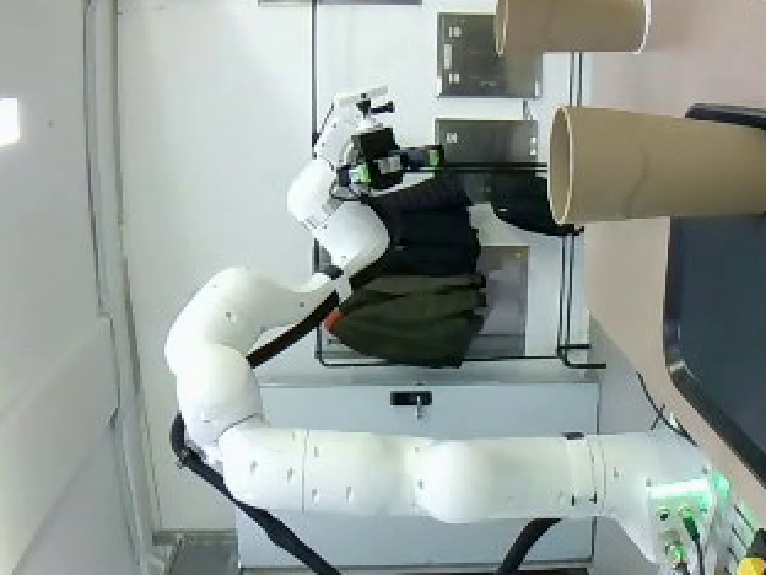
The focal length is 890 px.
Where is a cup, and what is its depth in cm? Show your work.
Pixel: (622, 165)
Opposite edges: (660, 215), (666, 117)
Size in pixels = sqrt((666 - 660)^2 + (215 - 117)^2) = 98 px
True size ≈ 7.1 cm
Distance = focal length * true size / size in pixels = 890 * 7.1 / 98 = 64.5 cm
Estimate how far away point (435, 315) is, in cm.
433.6
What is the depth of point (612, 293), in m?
1.10
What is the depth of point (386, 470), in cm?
111.0
